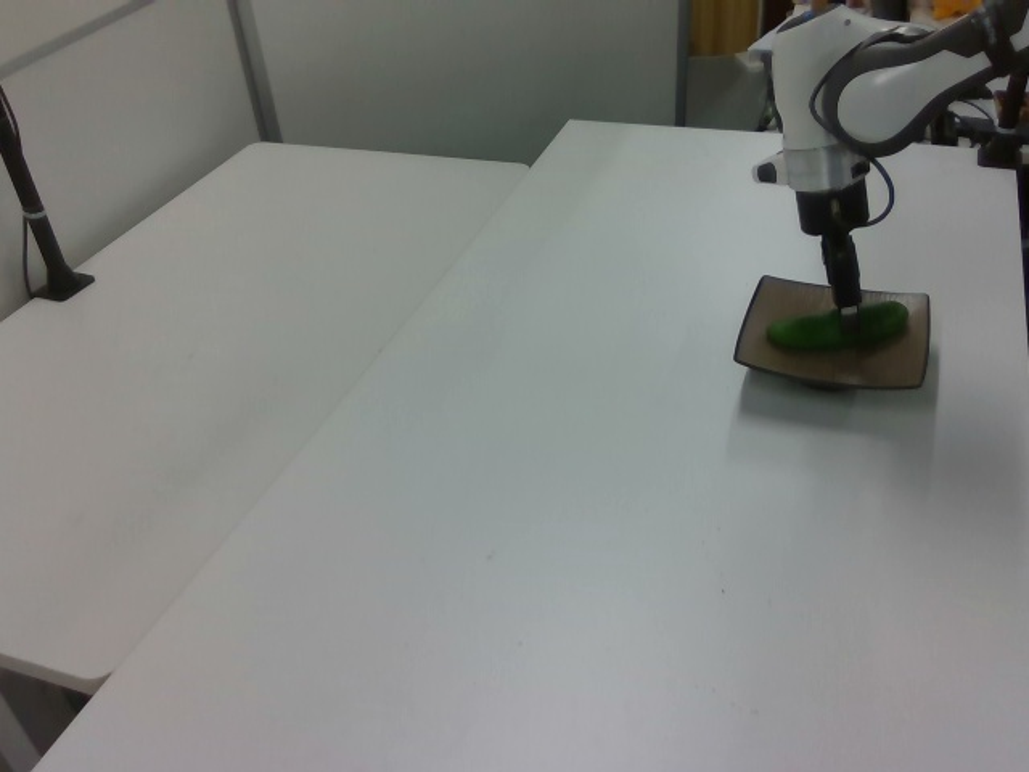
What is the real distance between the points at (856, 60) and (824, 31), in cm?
9.4
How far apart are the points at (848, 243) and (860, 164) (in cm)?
8.7
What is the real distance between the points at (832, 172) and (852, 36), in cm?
13.8
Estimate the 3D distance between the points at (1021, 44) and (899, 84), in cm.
10.1
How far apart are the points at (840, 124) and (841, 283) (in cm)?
20.3
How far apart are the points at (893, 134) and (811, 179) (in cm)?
15.0
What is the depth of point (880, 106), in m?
0.904
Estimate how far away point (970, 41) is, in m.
0.858
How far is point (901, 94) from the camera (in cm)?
89.4
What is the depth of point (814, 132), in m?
1.037
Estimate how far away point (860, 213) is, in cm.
108.1
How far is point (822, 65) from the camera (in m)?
1.001
